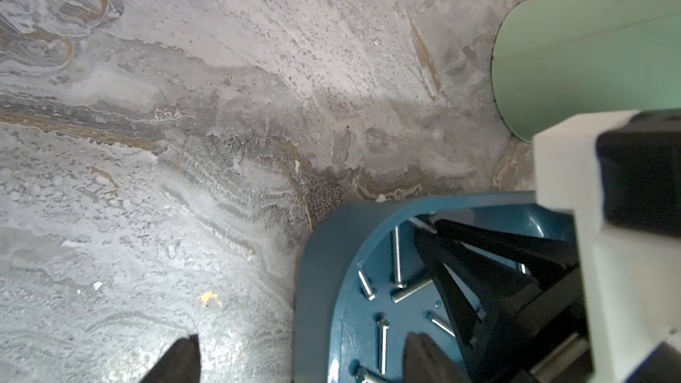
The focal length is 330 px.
How far are the pincers' tips from the tall pale green cup @ [629, 36]? Tell me briefly.
Answer:
21.2 cm, roughly.
